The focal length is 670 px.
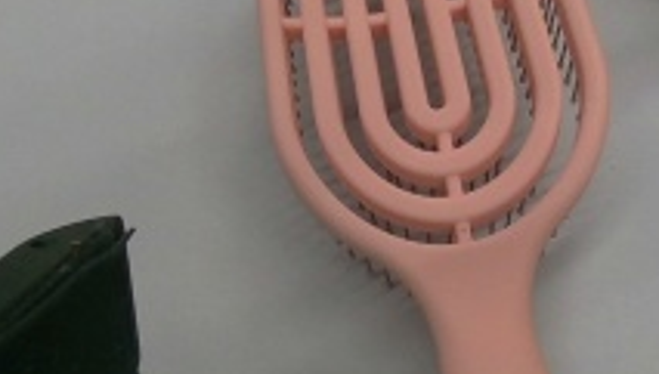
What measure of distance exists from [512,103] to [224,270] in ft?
0.258

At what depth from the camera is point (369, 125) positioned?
0.142 meters

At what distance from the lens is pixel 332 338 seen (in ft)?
0.511

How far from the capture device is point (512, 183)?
5.32 inches

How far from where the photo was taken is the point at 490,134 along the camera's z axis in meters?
0.140

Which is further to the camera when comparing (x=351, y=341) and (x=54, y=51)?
(x=54, y=51)

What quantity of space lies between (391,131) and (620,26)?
93 millimetres

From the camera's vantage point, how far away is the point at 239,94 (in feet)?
0.618

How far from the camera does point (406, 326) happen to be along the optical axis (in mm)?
155

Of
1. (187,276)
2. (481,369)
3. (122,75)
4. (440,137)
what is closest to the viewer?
(481,369)

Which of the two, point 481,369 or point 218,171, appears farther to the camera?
point 218,171

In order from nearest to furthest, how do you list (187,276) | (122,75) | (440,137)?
1. (440,137)
2. (187,276)
3. (122,75)

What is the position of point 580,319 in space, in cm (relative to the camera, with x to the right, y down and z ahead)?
(5.9, 3.1, 15.3)

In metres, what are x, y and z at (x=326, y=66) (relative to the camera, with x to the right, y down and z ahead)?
(0.000, -0.026, 0.148)

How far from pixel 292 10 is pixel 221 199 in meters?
0.050

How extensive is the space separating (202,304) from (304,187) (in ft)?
0.140

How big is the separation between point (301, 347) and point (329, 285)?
1.6 centimetres

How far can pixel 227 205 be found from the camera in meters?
0.173

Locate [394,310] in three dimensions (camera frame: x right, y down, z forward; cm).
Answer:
(1.6, 2.9, 15.7)

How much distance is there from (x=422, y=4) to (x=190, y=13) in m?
0.078

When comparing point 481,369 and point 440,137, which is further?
point 440,137

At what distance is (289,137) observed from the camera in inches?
5.68

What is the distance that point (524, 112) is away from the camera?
6.89 inches
